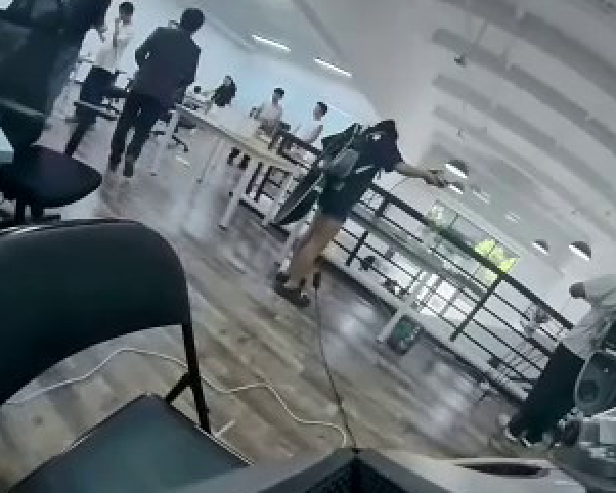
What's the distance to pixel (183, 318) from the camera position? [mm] 568 millimetres
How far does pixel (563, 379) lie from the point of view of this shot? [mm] 1639 millimetres
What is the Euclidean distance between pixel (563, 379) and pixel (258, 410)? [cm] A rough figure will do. 215 centimetres
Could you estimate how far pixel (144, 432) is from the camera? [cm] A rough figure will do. 52 centimetres
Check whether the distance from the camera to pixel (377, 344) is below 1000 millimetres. no
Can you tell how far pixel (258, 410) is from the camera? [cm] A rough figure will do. 119 centimetres
